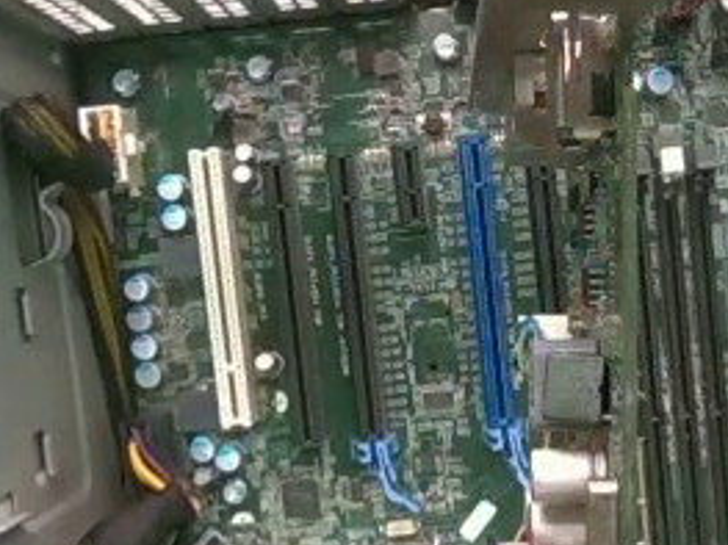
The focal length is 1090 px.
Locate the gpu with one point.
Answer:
[546,477]

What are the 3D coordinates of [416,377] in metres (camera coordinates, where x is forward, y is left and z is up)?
(0.347, -0.017, -0.034)

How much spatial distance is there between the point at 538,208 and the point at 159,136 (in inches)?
4.76

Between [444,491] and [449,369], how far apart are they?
1.54 inches

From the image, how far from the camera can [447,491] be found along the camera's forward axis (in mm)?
345

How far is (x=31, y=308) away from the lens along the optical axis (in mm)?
305

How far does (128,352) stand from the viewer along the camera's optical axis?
1.151 ft

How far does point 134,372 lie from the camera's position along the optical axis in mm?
352

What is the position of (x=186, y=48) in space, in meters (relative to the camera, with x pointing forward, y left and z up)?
(0.353, 0.054, 0.069)

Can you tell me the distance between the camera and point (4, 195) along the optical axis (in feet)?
0.973

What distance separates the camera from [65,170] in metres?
0.293

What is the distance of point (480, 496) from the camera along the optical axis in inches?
13.57

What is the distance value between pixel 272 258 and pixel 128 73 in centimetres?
7.3

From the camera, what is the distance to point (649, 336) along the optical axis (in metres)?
0.339

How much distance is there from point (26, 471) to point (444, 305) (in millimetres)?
133
